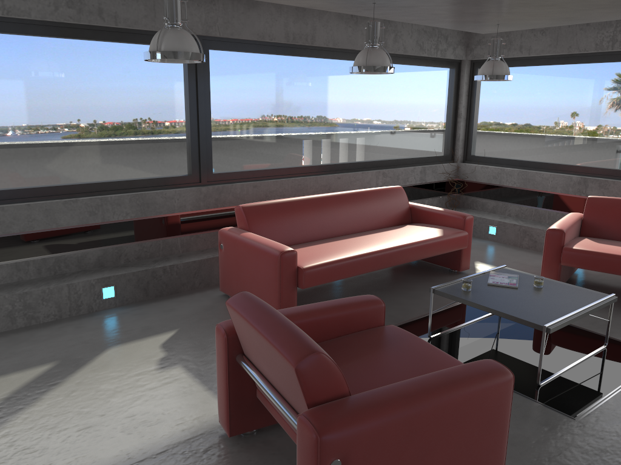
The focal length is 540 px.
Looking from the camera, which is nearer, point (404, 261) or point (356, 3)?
point (356, 3)

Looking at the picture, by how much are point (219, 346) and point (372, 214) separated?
337cm

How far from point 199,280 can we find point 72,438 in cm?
249

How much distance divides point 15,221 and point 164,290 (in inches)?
55.5

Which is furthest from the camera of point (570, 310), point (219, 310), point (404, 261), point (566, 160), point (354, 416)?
point (566, 160)

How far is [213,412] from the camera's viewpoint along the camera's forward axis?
3.24m

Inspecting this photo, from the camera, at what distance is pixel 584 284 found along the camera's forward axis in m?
5.66

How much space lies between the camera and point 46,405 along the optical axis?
3.30 meters

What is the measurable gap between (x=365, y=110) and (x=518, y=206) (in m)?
2.54

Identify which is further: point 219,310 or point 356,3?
point 219,310

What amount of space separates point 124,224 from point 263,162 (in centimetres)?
176

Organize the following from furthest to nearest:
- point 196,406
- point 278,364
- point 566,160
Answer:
point 566,160, point 196,406, point 278,364

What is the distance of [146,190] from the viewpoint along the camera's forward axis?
5.26 metres

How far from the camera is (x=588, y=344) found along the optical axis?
13.9ft

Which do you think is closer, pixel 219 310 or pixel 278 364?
pixel 278 364

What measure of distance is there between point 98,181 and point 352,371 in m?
3.39

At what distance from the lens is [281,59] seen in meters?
6.02

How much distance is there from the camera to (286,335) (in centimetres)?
224

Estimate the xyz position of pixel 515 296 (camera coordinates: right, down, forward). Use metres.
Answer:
(1.55, 0.48, 4.06)

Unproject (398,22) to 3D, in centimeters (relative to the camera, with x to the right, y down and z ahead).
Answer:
(111, -266, 681)

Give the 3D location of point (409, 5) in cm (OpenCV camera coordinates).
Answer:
(84, -193, 458)

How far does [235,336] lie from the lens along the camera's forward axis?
282cm

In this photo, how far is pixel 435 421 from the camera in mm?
2209
